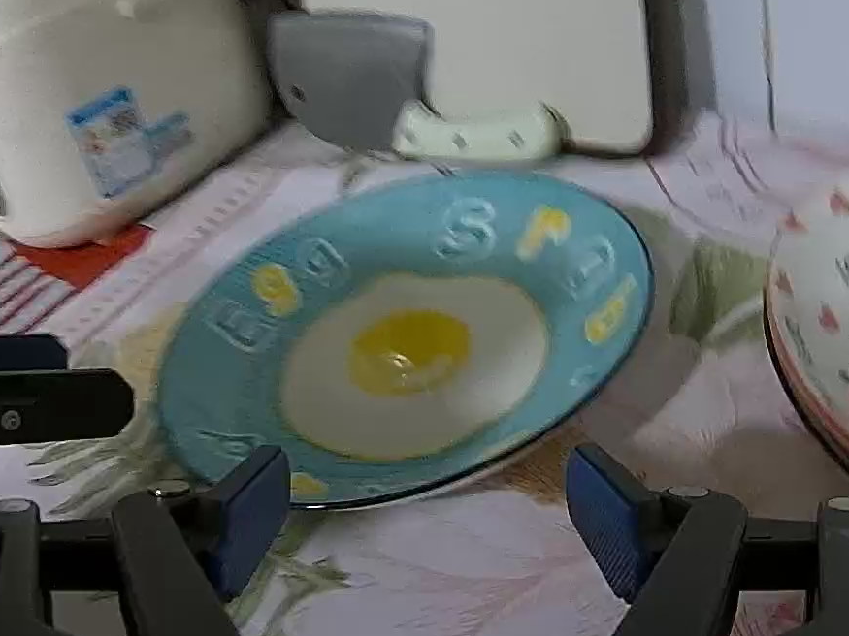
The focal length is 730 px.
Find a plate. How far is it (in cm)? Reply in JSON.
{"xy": [417, 328], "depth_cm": 30.4}
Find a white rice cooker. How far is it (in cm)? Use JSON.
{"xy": [99, 74], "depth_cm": 42.6}
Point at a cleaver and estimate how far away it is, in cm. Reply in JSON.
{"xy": [347, 70], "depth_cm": 47.8}
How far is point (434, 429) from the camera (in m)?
0.257
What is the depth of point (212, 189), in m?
0.484
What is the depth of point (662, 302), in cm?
28.6
